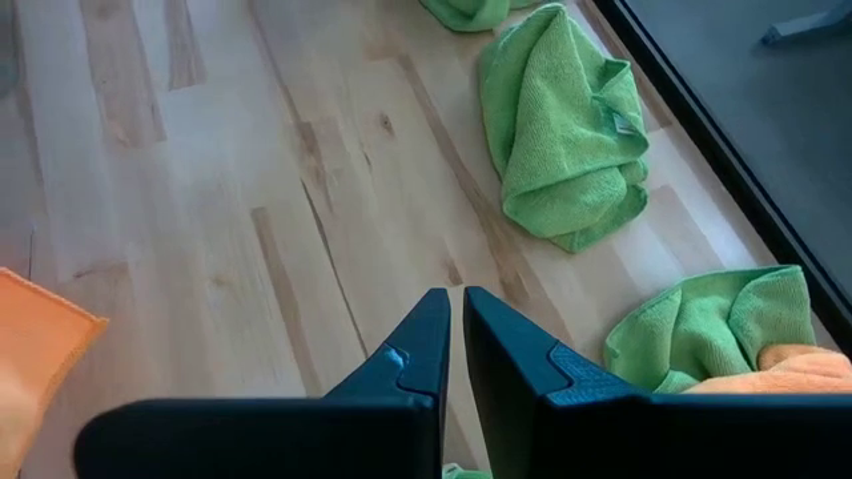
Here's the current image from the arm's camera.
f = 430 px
Q1. Which direction along each gripper axis, and how far, to get the fingertips on the orange towel @ <48, 330> (metres)? Tell me briefly.
A1. To get to the orange towel @ <48, 330>: 0.218 metres left, 0.076 metres down and 0.107 metres forward.

Q2. Check the wrist cam and decide if the hand goes up or down to aim at the lime green towel @ <462, 20>. Tell me briefly.
A2. Direction: up.

Q3. Tell me how much farther the gripper must advance to line up with the lime green towel @ <462, 20>. Answer in metres. Tell me briefly.
A3. 0.373 metres along the approach axis.

